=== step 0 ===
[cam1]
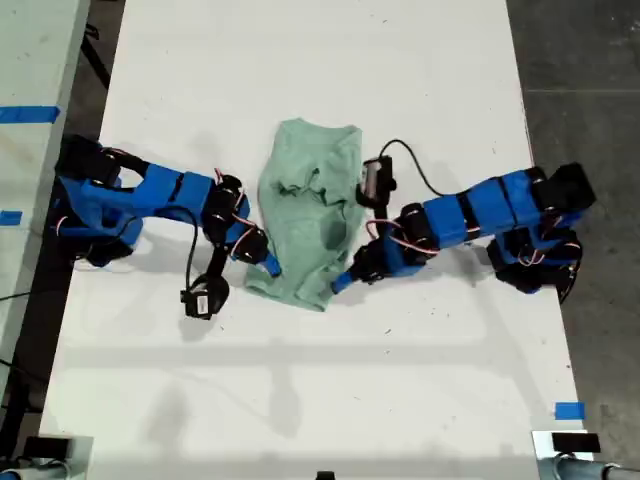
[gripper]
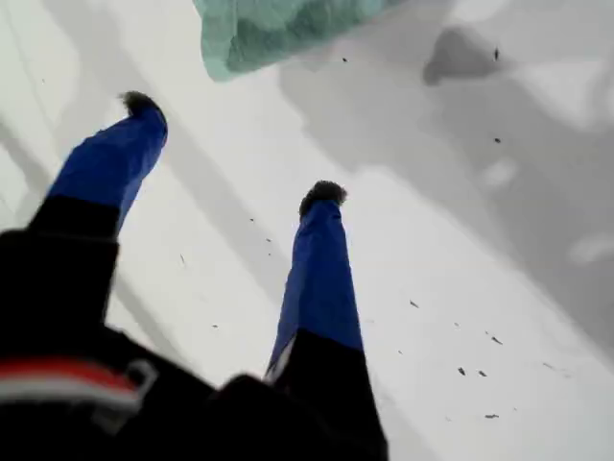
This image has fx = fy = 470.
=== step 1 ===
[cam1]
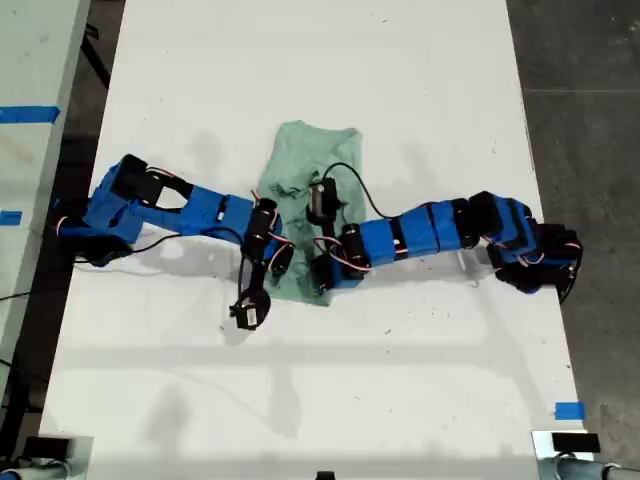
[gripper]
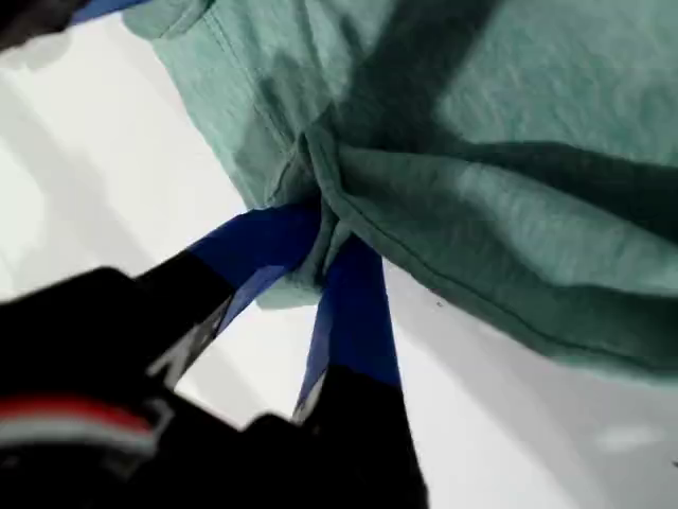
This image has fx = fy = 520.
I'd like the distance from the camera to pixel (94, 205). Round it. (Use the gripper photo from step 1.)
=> Around 22 centimetres.
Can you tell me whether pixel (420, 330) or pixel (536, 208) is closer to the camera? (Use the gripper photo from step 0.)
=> Pixel (536, 208).
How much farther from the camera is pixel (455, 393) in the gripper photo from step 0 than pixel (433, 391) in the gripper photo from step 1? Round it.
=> 8 centimetres.
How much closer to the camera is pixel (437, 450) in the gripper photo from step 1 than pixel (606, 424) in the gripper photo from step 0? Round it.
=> 3 centimetres.
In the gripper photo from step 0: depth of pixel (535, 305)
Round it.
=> Around 20 centimetres.
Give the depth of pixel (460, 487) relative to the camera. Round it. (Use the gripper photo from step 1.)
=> Around 19 centimetres.
